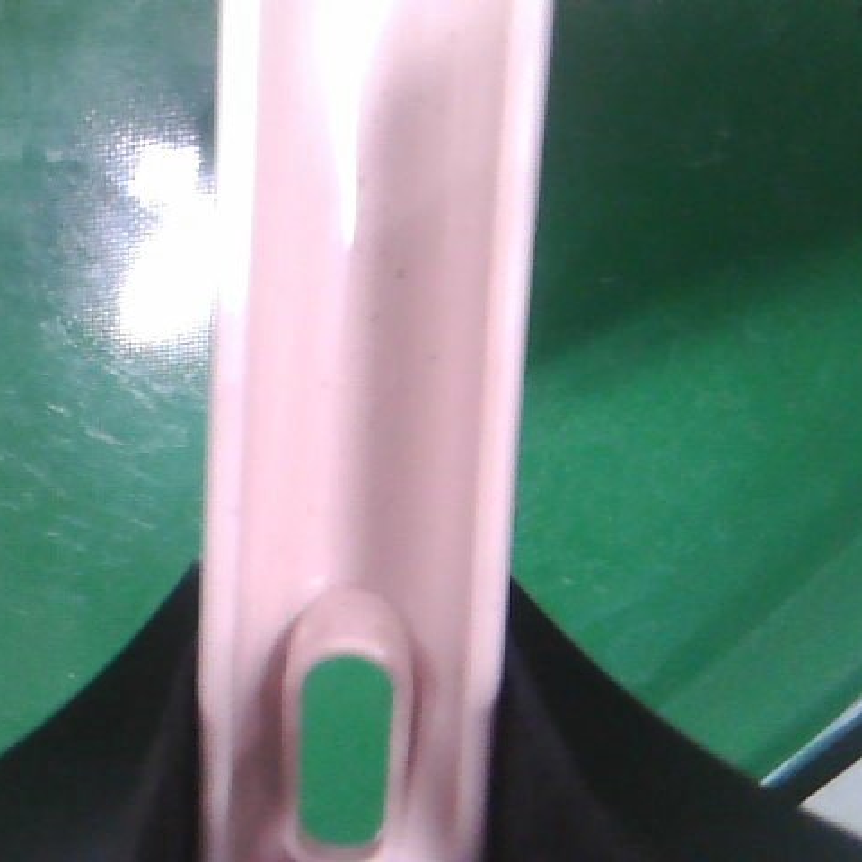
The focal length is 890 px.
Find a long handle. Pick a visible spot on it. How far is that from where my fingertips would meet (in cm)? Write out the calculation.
Where the fingertips would meet: pixel (338, 616), depth ≈ 12.0 cm
Long handle: pixel (378, 148), depth ≈ 10.9 cm
Ahead = object depth − fingertip depth = 10.9 − 12.0 = -1.1 cm
Right of the fingertips ≈ 0.5 cm
Down from the fingertips ≈ -6.0 cm
Distance = √(ahead² + right² + down²) = √((-1.1)² + 0.5² + (-6.0)²) = 6.1 cm
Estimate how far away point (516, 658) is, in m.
0.091
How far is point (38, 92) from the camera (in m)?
0.167
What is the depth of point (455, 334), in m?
0.107
